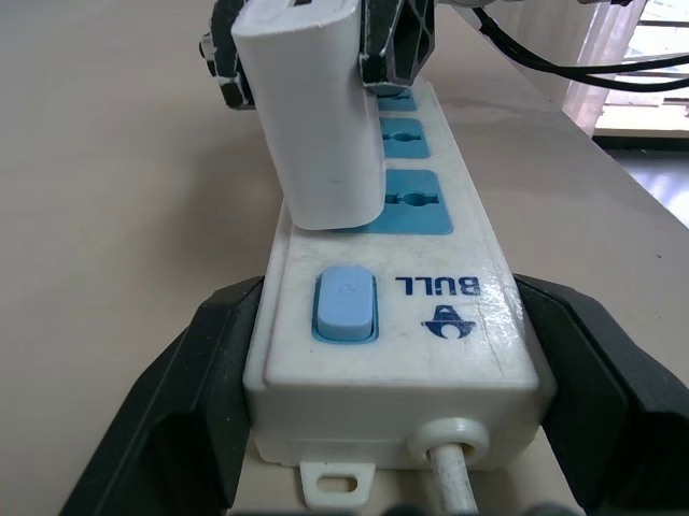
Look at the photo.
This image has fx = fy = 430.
1. Pixel (361,283) and pixel (373,417): distance?
[A] 2.7 centimetres [B] 4.1 centimetres
A
2. Not the pixel distance, the real one: how far is pixel (150,406) from pixel (158,277)?
[A] 8.6 centimetres [B] 16.2 centimetres
A
3. depth from camera for pixel (637,371)
[A] 11.3 centimetres [B] 6.2 centimetres [C] 20.4 centimetres
B
4. the camera and pixel (304,327) more than 4 centimetres apart?
[A] No [B] Yes
B
5. What is the depth value of pixel (326,330)?
[A] 3.7 centimetres [B] 17.6 centimetres [C] 8.1 centimetres
C
